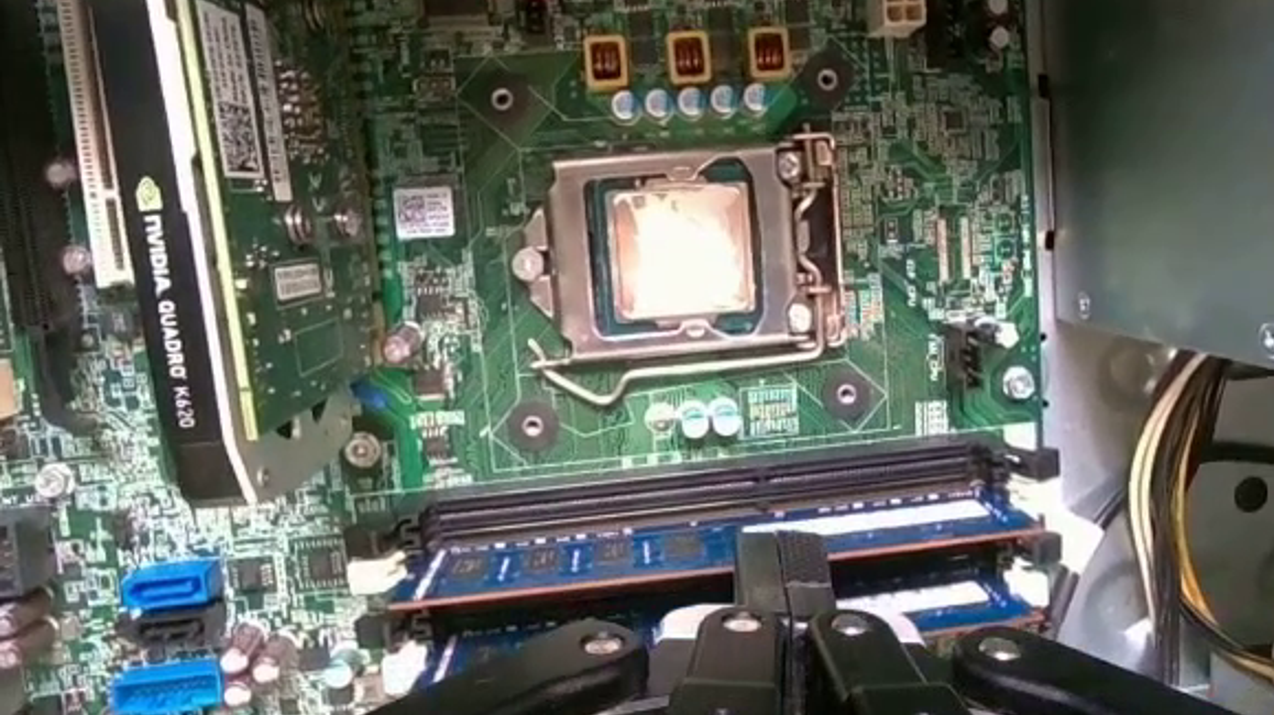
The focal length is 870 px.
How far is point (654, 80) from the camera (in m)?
0.199
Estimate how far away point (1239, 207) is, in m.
0.155
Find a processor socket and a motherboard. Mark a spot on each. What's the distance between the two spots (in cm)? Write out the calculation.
Processor socket: pixel (692, 254), depth ≈ 19.9 cm
Motherboard: pixel (524, 133), depth ≈ 19.8 cm
Gap in the image plane ≈ 4.7 cm
Depth gap = 19.9 - 19.8 = 0.1 cm
Total distance = √(gap in the image plane² + depth gap²) = √(4.7² + 0.1²) = 4.7 cm
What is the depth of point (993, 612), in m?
0.189
